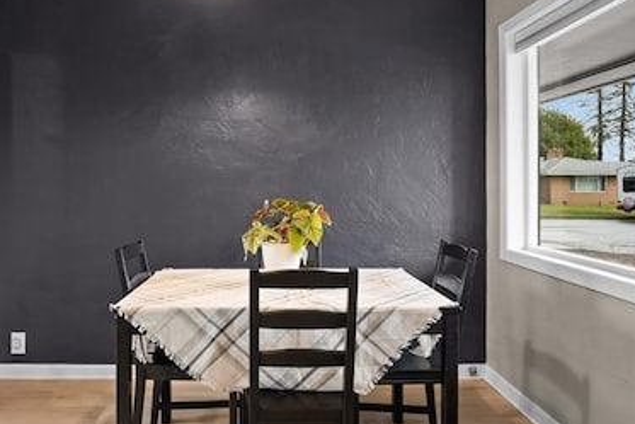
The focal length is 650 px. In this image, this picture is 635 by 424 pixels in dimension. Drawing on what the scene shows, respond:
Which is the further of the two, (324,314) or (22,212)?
(22,212)

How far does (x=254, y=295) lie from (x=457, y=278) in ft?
3.81

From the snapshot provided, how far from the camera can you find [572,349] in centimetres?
315

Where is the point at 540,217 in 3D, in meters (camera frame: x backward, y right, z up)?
(-3.87, 1.28, -0.02)

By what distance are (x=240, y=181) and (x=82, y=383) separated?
1621 mm

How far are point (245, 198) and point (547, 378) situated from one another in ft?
6.66

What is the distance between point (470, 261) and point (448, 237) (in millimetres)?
1490

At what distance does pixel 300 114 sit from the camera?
422cm

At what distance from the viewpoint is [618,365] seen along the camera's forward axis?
2.76 metres

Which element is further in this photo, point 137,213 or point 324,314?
point 137,213

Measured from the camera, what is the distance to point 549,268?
11.1 feet

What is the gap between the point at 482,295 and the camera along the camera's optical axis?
4.36 m

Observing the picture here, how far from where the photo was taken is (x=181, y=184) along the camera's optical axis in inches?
165

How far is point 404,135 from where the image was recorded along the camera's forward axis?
168 inches

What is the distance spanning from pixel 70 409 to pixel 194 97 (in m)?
2.01

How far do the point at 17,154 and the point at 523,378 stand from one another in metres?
3.36

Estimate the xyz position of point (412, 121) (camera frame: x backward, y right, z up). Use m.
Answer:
(-4.26, 0.62, 0.60)

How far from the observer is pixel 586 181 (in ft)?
11.2

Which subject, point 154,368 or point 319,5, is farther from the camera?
point 319,5

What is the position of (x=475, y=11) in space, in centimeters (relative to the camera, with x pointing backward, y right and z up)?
(-426, 104, 133)

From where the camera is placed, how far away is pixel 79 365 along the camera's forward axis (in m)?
4.20
